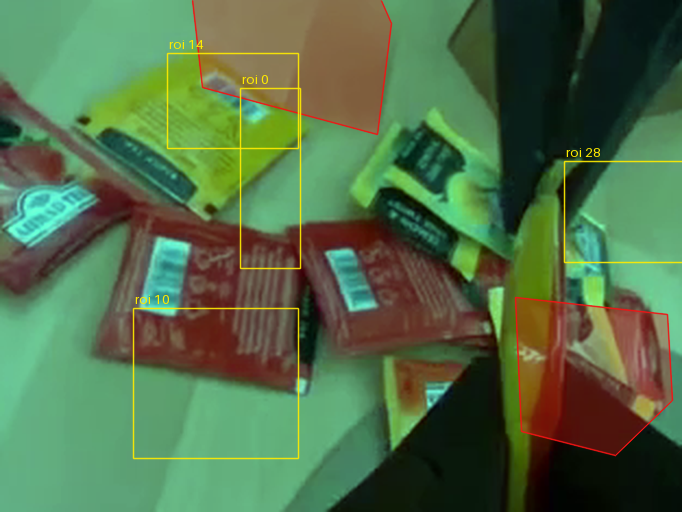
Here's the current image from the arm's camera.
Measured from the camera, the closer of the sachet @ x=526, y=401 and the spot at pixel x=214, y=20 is the sachet @ x=526, y=401.
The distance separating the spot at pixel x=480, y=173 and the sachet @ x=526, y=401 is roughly 28.1 centimeters.
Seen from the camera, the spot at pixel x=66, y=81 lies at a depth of 30.8 centimeters.
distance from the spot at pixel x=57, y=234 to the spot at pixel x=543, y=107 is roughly 19.2 centimeters
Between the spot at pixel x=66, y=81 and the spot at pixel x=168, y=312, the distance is 11.4 centimeters.
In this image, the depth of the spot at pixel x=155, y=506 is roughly 23.2 centimeters.
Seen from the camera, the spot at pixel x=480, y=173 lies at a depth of 35.1 centimeters.
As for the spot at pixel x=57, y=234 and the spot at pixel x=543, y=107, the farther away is the spot at pixel x=57, y=234.
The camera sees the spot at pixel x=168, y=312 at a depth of 26.2 centimeters.
